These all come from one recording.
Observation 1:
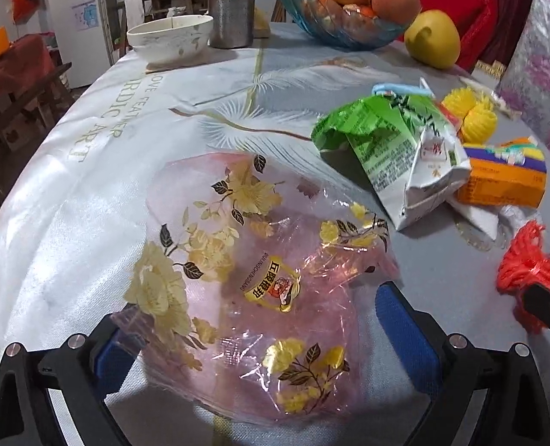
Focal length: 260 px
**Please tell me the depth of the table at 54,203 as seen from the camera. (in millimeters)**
Roughly 137 mm

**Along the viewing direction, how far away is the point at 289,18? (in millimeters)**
Roughly 1678 mm

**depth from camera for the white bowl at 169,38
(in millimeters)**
Roughly 233 mm

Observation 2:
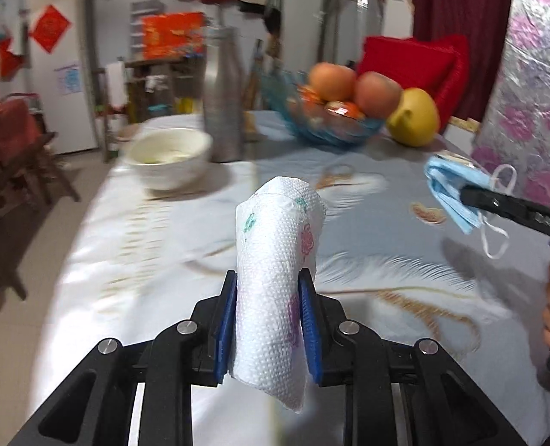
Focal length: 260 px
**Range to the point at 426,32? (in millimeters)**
Roughly 706 mm

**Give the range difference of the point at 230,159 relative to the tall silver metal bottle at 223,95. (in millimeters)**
Roughly 64 mm

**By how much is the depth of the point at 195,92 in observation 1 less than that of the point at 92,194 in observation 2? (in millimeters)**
1221 mm

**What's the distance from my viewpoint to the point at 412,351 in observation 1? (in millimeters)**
Roughly 77 mm

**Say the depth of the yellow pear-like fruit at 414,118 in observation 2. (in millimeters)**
Roughly 451 mm

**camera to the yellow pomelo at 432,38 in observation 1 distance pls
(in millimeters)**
Roughly 344 mm

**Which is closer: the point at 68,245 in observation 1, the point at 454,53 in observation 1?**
The point at 68,245 in observation 1

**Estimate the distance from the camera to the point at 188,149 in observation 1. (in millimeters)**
Roughly 175 mm

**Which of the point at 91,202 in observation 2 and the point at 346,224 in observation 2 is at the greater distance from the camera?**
The point at 91,202 in observation 2

